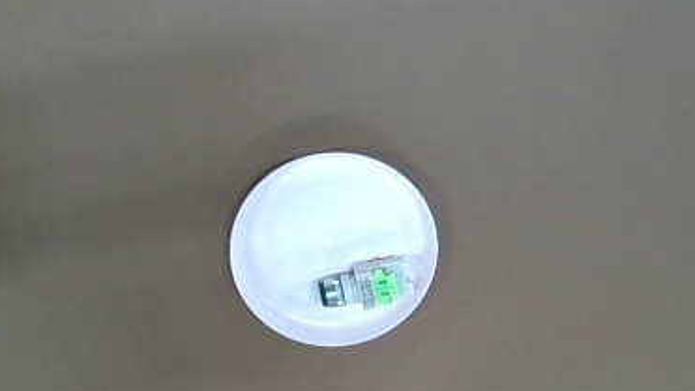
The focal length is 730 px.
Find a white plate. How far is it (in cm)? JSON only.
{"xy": [326, 212], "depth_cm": 64.5}
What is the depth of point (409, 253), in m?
0.659
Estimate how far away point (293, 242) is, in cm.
65.0
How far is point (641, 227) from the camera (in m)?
0.673
